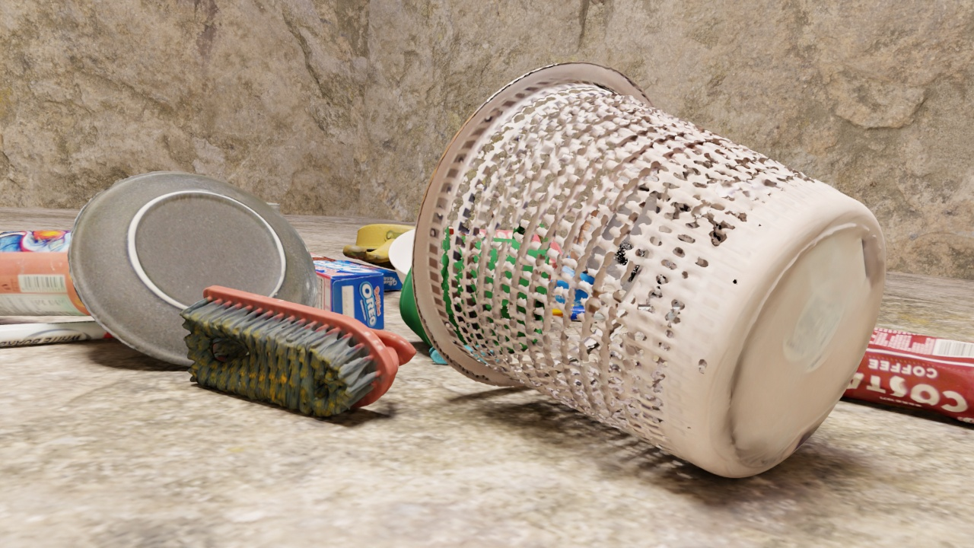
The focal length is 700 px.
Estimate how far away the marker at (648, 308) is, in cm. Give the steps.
Edges: (571, 313), (679, 312)
Actual size parallel to the image plane: about 12.3 cm
Size in the image = sqrt((679 - 571)^2 + (313 - 312)^2) = 108 px
Depth = focal length * actual size / size in the image = 700 * 12.3 / 108 = 79.7 cm
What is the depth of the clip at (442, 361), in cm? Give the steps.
Edges: (429, 352), (474, 349)
Actual size parallel to the image plane: about 3.6 cm
Size in the image = sqrt((474 - 429)^2 + (352 - 349)^2) = 45 px
Depth = focal length * actual size / size in the image = 700 * 3.6 / 45 = 56.0 cm
